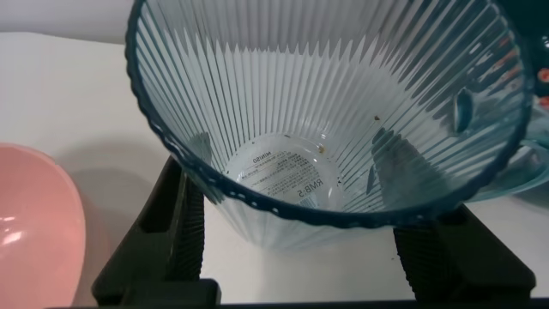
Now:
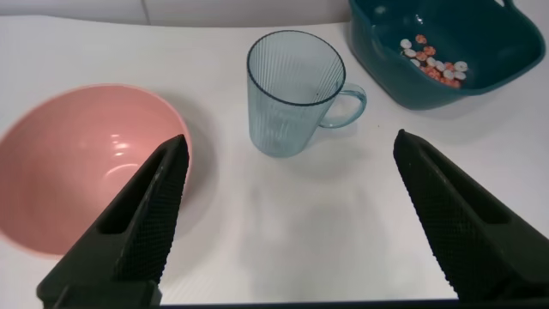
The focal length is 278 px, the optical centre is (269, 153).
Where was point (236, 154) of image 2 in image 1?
[210, 257]
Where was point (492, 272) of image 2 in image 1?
on the gripper
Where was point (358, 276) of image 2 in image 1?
out of view
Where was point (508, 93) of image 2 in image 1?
out of view
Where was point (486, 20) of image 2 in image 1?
out of view
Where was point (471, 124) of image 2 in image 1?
out of view
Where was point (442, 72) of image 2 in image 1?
out of view
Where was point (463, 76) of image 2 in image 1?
out of view
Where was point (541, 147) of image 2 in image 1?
out of view
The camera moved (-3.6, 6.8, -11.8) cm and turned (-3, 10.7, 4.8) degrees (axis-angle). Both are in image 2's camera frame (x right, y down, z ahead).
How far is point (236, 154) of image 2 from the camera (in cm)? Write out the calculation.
Match in image 1: (210, 257)
Lens distortion: small
Without the rotation = (210, 257) rotated by (3, -10.7, -4.8) degrees = (164, 253)
Disparity in y = 253 − 154 = 99 px
Pixels from centre = 253 − 153 = 100 px
Depth = (focal length × move down − pixels from centre × move ahead) ÷ disparity = (278 × 6.8 − 100 × (-11.8)) ÷ 99 = (1890.4 − (-1180)) ÷ 99 = 3070.4 ÷ 99 = 31.0 cm
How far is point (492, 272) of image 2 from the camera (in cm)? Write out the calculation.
Match in image 1: it moves with the camera, so can't triangulate
Estimated depth ≈ 6.8 cm
